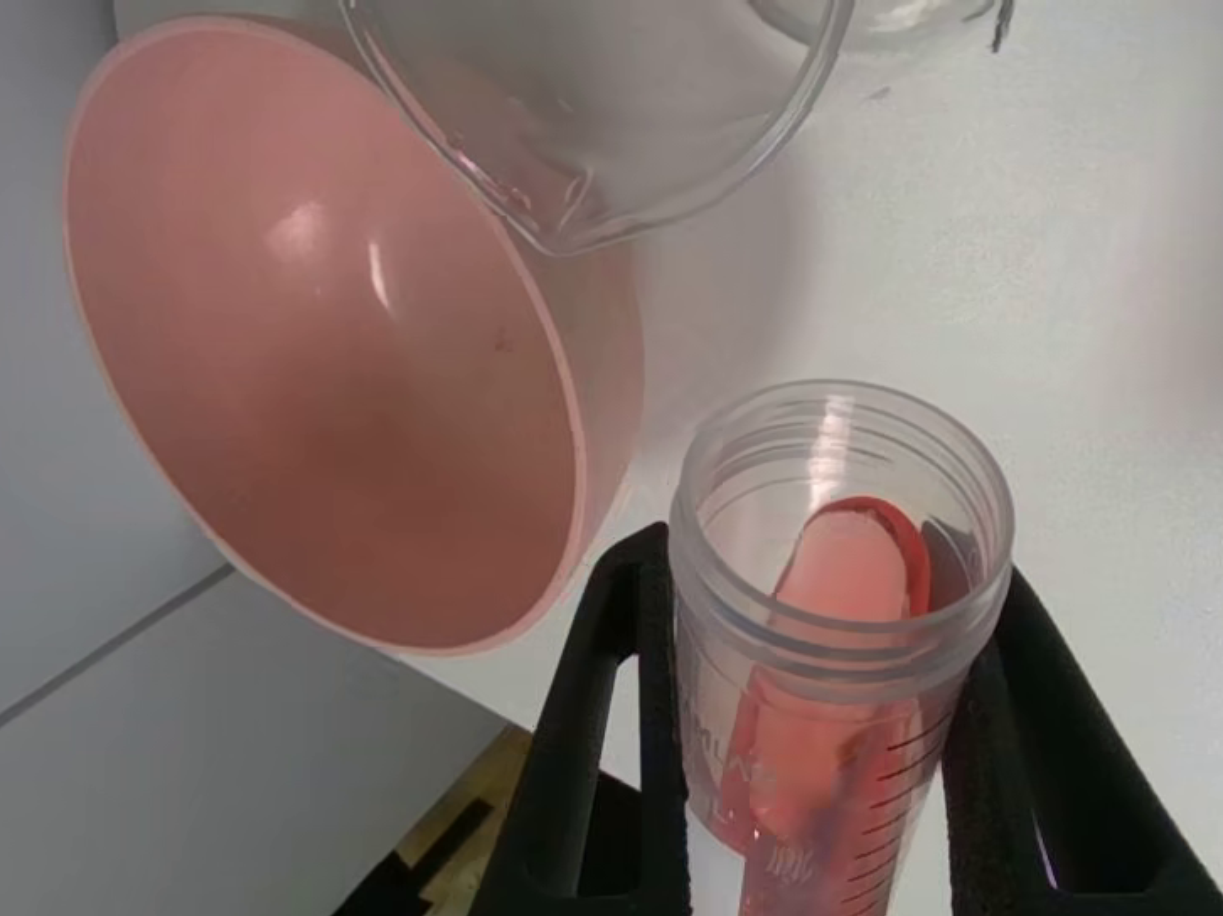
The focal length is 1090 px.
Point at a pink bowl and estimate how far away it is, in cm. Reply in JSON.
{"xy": [374, 372], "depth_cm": 31.3}
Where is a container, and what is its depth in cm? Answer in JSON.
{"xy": [816, 692], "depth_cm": 10.1}
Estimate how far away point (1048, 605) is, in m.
0.281
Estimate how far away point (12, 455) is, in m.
0.345
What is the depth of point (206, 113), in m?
0.246
